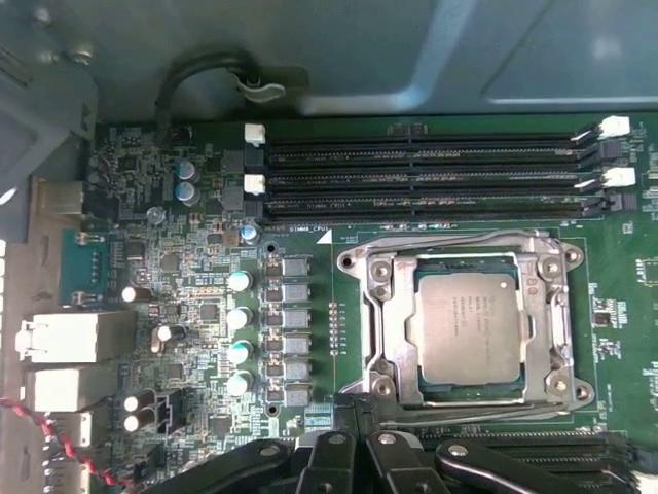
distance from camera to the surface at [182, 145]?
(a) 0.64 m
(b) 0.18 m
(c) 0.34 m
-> b
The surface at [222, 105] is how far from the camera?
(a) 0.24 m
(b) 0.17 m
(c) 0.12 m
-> b
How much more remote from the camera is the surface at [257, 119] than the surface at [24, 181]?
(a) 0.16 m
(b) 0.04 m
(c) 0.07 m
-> b
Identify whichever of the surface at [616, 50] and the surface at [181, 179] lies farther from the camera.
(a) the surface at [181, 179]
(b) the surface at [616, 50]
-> a
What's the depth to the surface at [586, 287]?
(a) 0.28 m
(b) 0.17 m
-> b
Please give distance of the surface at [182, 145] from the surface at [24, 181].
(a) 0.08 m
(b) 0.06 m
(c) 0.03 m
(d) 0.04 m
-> b
